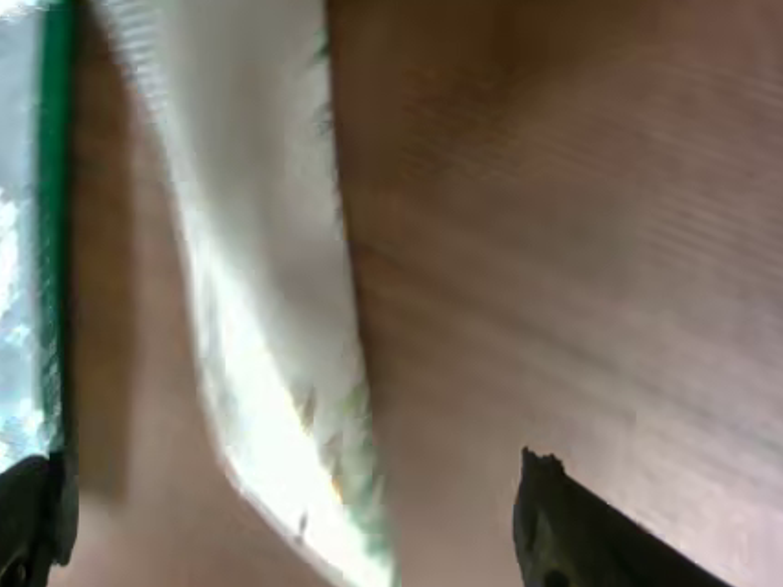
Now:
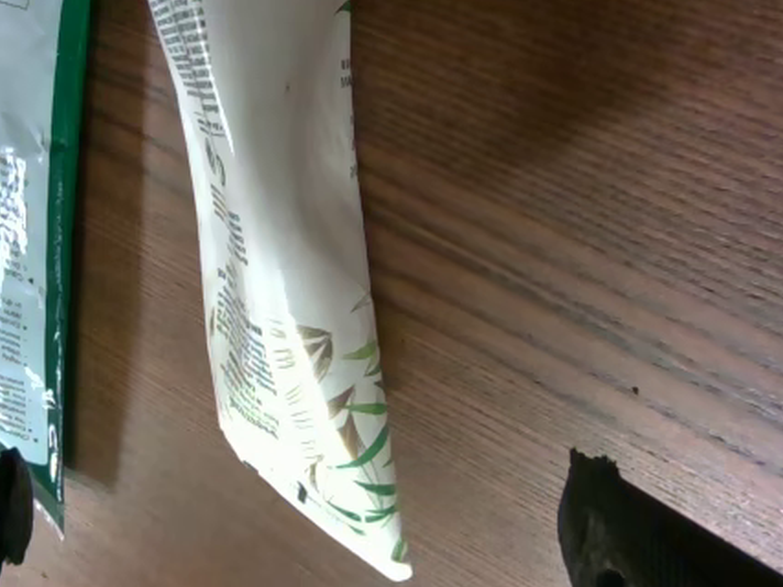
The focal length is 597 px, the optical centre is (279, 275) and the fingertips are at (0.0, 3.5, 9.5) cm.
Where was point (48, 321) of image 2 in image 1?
[43, 359]
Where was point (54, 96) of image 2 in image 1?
[35, 142]
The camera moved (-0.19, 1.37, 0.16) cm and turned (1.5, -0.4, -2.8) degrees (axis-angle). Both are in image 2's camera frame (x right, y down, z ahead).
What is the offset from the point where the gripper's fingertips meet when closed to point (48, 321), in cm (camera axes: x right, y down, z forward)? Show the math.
In image 1: (43, 359)
Lens distortion: small
Corrected for the turn = (43, 359) rotated by (-1.5, 0.4, 2.8) degrees = (43, 363)
Disparity in y = 363 - 321 = 42 px
Pixels from centre = 363 - 275 = 88 px
Depth = (focal length × move down - pixels from centre × move ahead) / disparity = (597 × 1.37 - 88 × 0.16) / 42 = (817.89 - 14.08) / 42 = 803.81 / 42 = 19.1 cm
Right of the camera = (x - centre x) × depth / focal length = (48 - 279) × 19.1 / 597 = -7.4 cm
Down from the camera = (y - centre y) × depth / focal length = (321 - 275) × 19.1 / 597 = 1.5 cm
Offset = (right, down, depth) - fingertips = (-7.4, 1.5, 19.1) - (0.0, 3.5, 9.5) = (-7.4, -2.0, 9.6) cm
Between the fingers? no
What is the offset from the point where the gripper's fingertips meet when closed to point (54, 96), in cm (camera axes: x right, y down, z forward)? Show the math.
In image 1: (35, 142)
Lens distortion: small
Corrected for the turn = (35, 142) rotated by (-1.5, 0.4, 2.8) degrees = (48, 147)
Disparity in y = 147 - 96 = 51 px
Pixels from centre = 147 - 275 = -128 px
Depth = (focal length × move down - pixels from centre × move ahead) / disparity = (597 × 1.37 - (-128) × 0.16) / 51 = (817.89 - (-20.48)) / 51 = 838.37 / 51 = 16.4 cm
Right of the camera = (x - centre x) × depth / focal length = (54 - 279) × 16.4 / 597 = -6.2 cm
Down from the camera = (y - centre y) × depth / focal length = (96 - 275) × 16.4 / 597 = -4.9 cm
Offset = (right, down, depth) - fingertips = (-6.2, -4.9, 16.4) - (0.0, 3.5, 9.5) = (-6.2, -8.4, 6.9) cm
Between the fingers? no
